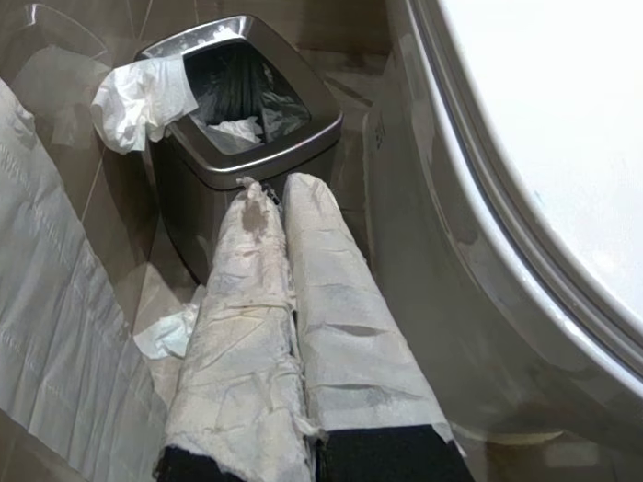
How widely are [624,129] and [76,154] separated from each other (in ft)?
1.489

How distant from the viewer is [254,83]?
2.544ft

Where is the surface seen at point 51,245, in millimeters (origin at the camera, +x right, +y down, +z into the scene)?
(-127, 2, 270)

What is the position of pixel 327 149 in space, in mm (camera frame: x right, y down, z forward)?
(3, -102, 680)

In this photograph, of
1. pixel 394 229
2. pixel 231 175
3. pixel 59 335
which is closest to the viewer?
pixel 59 335

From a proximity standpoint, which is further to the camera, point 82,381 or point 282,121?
point 282,121

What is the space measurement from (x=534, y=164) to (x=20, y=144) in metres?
0.331

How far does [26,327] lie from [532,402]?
477mm

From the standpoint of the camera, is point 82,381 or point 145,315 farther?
point 145,315

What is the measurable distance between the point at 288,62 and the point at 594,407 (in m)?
0.481

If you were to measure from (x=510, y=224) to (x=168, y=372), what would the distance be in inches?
20.95

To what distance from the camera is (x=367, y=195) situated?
987mm

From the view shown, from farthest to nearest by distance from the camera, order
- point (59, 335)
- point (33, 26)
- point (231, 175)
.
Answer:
1. point (231, 175)
2. point (33, 26)
3. point (59, 335)

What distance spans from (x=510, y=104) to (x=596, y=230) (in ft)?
0.362

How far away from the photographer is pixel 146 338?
2.715 ft

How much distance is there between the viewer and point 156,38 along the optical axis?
0.841m

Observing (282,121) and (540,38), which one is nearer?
(540,38)

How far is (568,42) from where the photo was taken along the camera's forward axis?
499mm

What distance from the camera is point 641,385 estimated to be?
1.257 ft

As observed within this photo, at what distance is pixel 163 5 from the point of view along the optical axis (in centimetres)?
86.3

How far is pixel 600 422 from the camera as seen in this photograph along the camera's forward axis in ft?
1.526

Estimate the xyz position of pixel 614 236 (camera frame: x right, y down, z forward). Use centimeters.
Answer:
(17.7, -0.3, 40.8)

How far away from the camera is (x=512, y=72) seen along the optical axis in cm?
47.9
